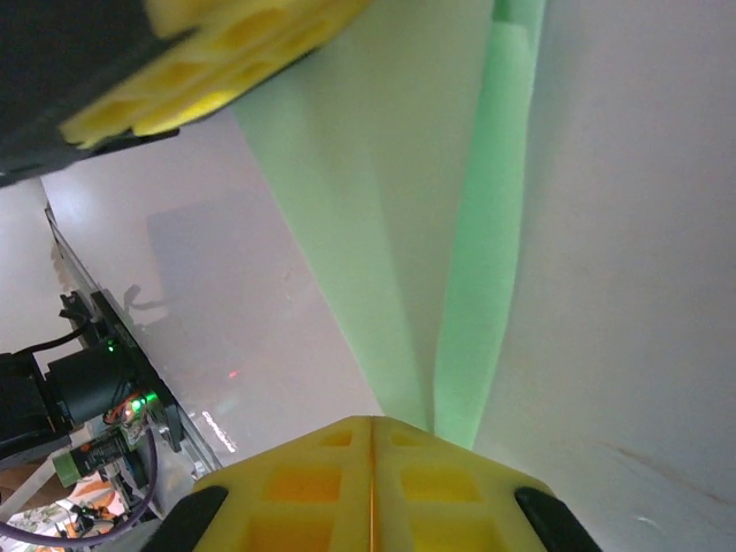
> What's the straight distance from point x=198, y=20 over to point x=202, y=530?
A) 10.5 centimetres
B) 5.8 centimetres
B
> Estimate, in the real 3D scene, the distance from point x=523, y=418 to point x=527, y=31.
A) 6.5 centimetres
B) 13.9 centimetres
C) 3.1 centimetres
A
> Estimate the distance between the camera and point x=198, y=20.
A) 4.6 centimetres
B) 0.9 centimetres
C) 1.5 centimetres
D) 2.7 centimetres
A
> which of point x=620, y=315 and point x=523, y=418 does the camera see from farther away
A) point x=523, y=418
B) point x=620, y=315
A
> What's the depth to point x=527, y=31?
A) 6.1 centimetres
B) 3.4 centimetres
A
> Quick sanity check: point x=202, y=530 more than 7 centimetres out from the camera?
A) No
B) Yes
A
> Point x=691, y=426: more than 3 centimetres from the lens or not?
A) No
B) Yes
B
> What depth does the camera see point x=239, y=411 at?
A) 22.8 centimetres
B) 46.6 centimetres
A
